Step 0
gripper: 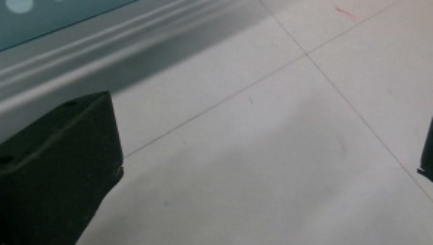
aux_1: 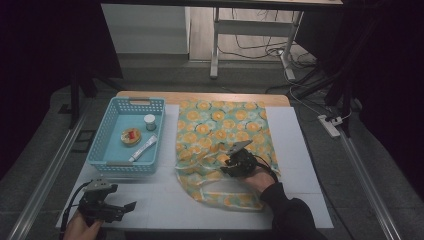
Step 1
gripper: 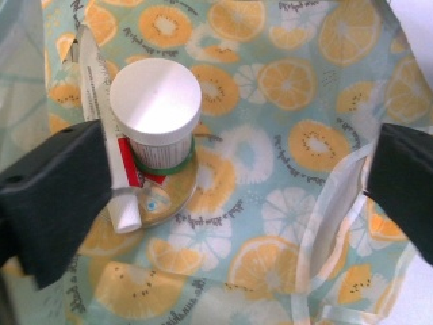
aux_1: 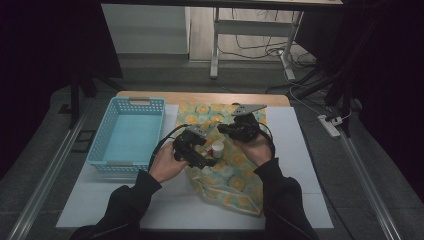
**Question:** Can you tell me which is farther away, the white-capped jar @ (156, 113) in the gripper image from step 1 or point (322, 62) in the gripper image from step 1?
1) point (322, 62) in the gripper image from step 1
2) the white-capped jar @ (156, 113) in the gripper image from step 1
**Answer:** 1

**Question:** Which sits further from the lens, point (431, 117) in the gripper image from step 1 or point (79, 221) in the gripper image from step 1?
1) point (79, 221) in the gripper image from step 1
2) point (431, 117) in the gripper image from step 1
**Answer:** 2

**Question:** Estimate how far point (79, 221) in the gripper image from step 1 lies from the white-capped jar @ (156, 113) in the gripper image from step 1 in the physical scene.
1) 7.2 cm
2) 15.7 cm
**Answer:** 1

